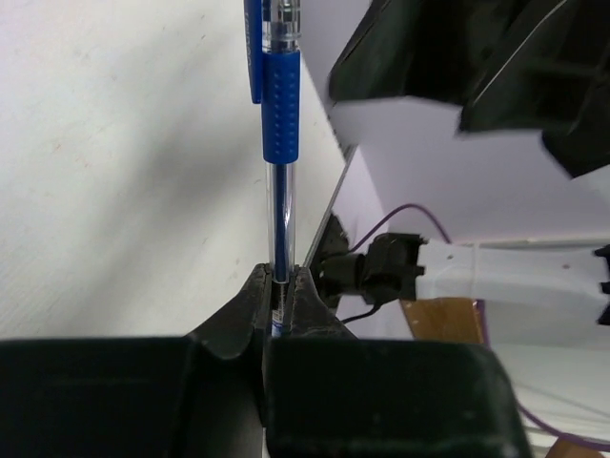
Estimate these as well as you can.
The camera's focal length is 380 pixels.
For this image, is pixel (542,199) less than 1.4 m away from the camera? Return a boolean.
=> True
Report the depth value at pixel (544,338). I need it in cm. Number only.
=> 107.9
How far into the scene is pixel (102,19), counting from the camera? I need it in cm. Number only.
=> 28.6
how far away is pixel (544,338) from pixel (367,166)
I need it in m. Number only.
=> 0.796
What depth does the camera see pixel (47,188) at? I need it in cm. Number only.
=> 24.5
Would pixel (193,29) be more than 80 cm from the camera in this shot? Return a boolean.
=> False
